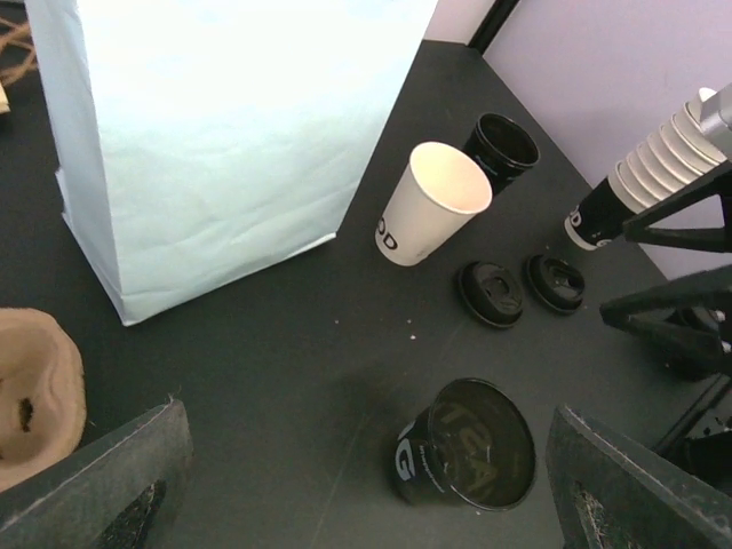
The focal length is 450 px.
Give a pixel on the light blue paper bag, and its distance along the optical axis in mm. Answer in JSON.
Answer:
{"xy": [229, 126], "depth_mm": 230}

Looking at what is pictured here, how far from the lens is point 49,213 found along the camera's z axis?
362 millimetres

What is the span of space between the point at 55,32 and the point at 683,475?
0.234 m

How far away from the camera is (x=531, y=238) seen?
614 millimetres

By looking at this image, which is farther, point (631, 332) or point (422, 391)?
point (422, 391)

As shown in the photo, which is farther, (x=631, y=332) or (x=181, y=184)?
(x=631, y=332)

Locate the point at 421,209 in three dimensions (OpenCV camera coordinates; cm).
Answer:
(5.0, -6.3, 41.3)

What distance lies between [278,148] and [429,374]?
0.853 feet

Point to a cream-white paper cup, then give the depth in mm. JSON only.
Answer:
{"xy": [432, 204], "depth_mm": 400}

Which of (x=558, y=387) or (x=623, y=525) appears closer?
(x=623, y=525)

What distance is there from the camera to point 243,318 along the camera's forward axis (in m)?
0.383

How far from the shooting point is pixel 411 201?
41.7 cm

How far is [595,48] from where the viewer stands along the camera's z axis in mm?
764

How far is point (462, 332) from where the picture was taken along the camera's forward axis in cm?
47.5

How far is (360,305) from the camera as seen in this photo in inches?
17.29

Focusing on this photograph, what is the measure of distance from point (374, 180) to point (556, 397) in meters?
0.321

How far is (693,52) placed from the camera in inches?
26.04

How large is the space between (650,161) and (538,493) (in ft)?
1.359

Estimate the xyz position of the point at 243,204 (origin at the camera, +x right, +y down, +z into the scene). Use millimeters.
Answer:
(-82, -48, 295)
